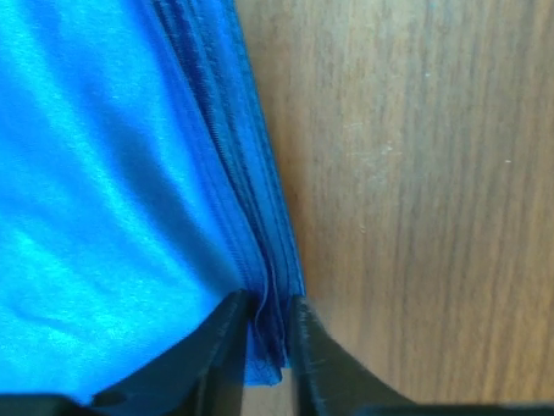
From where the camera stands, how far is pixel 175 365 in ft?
0.289

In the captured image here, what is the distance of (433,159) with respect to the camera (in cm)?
13.5

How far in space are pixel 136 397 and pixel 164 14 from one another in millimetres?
90

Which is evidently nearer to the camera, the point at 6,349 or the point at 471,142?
the point at 471,142

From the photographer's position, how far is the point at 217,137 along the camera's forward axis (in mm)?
130

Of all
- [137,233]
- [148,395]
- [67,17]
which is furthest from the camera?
[137,233]

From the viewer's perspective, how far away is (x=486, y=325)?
0.155m

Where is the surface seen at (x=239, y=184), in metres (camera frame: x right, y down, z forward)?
(-0.010, -0.006, 0.135)

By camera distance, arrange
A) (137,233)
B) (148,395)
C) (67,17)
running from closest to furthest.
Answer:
(148,395)
(67,17)
(137,233)

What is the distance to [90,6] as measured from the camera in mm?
119

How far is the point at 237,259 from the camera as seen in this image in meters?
0.144

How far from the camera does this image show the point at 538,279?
0.149m

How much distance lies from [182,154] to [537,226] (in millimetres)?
108

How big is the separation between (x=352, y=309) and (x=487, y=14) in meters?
0.094

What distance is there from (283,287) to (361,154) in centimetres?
4.7

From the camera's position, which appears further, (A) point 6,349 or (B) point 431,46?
(A) point 6,349

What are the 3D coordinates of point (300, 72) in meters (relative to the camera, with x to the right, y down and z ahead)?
(0.006, -0.036, 0.127)

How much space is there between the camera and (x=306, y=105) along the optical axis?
130 millimetres

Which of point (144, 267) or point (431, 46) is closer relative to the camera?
point (431, 46)

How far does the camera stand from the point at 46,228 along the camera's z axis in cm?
14.3

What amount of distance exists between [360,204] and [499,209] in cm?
4.2

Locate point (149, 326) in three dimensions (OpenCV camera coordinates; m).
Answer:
(-0.041, 0.039, 0.155)

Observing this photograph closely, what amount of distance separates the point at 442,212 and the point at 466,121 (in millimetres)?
28
